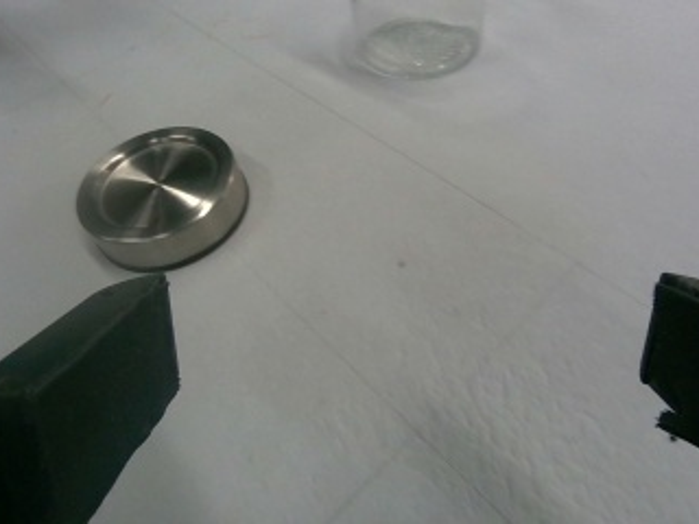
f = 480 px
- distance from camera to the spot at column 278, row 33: 31.1 cm
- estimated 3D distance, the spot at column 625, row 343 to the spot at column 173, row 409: 16.3 cm
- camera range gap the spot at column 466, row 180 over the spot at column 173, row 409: 4.8 cm
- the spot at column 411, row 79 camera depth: 26.6 cm
